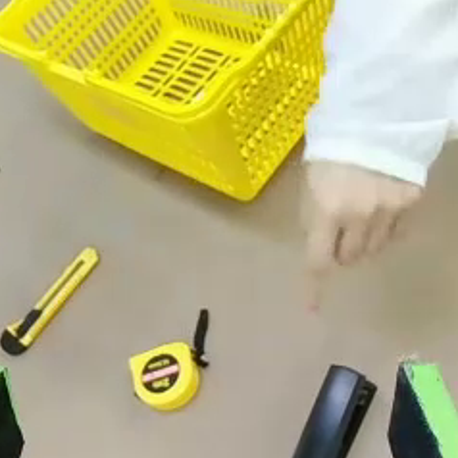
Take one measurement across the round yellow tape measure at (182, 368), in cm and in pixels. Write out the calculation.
Physical size: about 5.0 cm
Edges: (167, 345), (197, 390)
Size in pixels = sqrt((197 - 167)^2 + (390 - 345)^2) = 54 px
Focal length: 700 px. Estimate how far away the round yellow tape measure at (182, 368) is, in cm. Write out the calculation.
Distance = focal length * physical size / size in pixels = 700 * 5.0 / 54 = 64.8 cm
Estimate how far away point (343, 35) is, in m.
0.474
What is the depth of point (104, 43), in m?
0.872
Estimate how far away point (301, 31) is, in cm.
62.3
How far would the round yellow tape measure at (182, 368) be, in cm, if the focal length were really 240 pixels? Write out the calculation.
Distance = focal length * physical size / size in pixels = 240 * 5.0 / 54 = 22.2 cm
